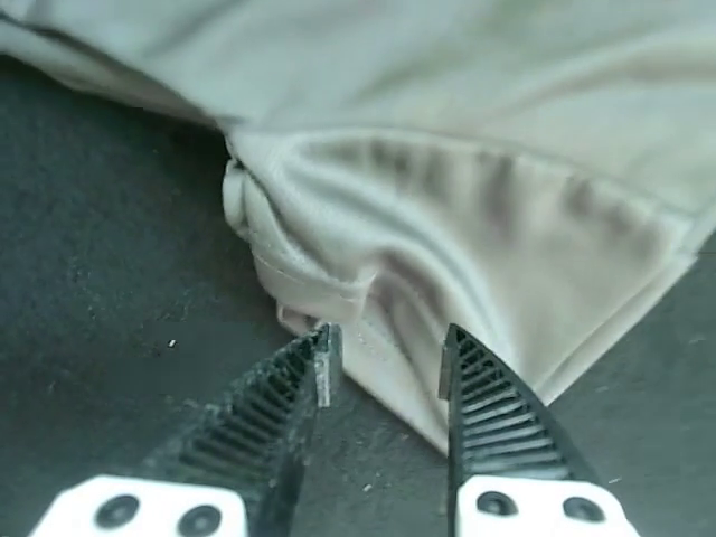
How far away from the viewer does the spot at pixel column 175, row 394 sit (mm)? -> About 166 mm.
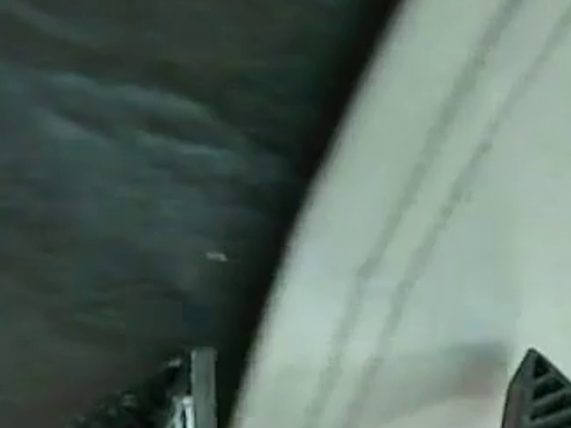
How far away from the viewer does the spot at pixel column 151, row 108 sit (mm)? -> About 120 mm.
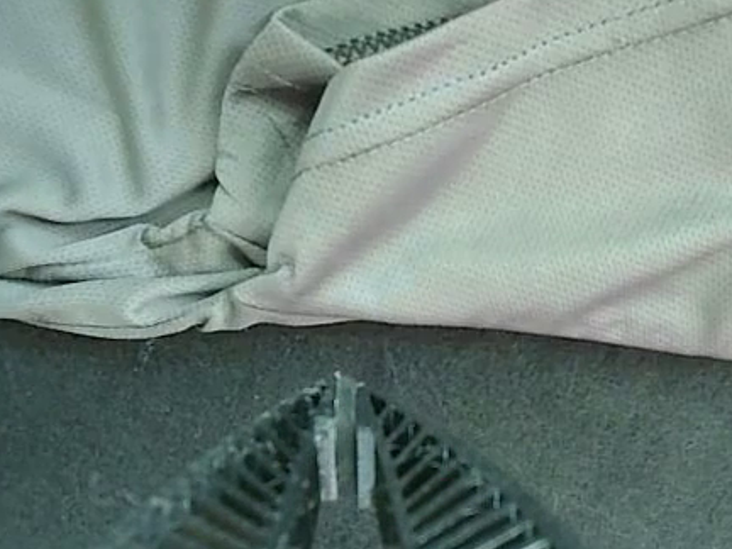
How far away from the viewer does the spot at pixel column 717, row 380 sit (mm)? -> About 194 mm.
